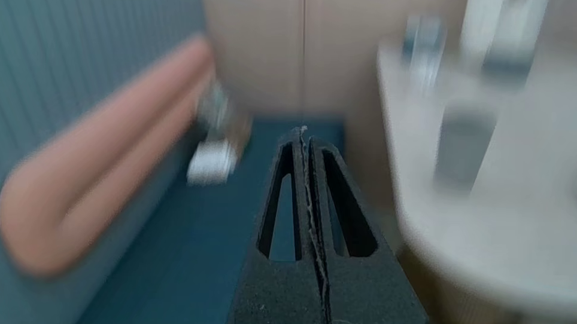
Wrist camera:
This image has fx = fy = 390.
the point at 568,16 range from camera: 1330 millimetres
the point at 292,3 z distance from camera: 1421 millimetres
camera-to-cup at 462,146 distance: 592 millimetres
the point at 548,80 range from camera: 1081 millimetres
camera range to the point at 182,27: 1206 millimetres
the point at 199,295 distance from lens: 790 millimetres
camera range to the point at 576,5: 1312 millimetres
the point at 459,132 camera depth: 589 millimetres
